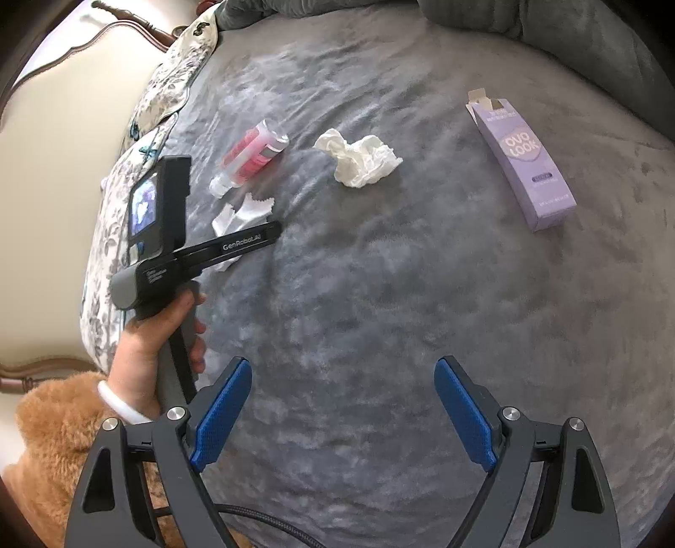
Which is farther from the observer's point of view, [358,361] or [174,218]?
[358,361]

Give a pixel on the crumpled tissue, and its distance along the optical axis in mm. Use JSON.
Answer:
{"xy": [359, 158], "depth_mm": 211}

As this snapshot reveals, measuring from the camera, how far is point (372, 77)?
23.8 cm

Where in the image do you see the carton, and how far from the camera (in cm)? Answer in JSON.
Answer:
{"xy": [523, 165], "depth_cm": 13.6}

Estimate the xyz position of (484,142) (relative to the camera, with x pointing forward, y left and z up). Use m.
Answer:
(0.181, -0.130, 0.134)

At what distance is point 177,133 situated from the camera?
453mm

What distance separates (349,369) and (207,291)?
0.210 metres

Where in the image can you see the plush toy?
(51,430)

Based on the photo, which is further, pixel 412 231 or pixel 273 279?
pixel 273 279

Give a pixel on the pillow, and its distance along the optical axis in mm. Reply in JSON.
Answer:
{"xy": [127, 190], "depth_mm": 438}

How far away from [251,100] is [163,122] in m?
0.421

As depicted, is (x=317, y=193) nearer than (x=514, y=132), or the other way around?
(x=514, y=132)

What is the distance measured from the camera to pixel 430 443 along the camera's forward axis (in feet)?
0.570

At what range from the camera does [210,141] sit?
36.5cm

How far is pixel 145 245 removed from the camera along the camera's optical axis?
5.87 inches

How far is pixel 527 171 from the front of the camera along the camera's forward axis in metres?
0.135

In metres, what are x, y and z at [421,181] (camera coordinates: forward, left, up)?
(0.204, -0.070, 0.093)

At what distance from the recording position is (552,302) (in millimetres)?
148

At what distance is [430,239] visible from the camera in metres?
0.196

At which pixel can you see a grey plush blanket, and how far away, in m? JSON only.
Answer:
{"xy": [380, 295], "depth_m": 0.209}

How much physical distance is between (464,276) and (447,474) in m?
0.164

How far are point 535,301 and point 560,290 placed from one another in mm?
25
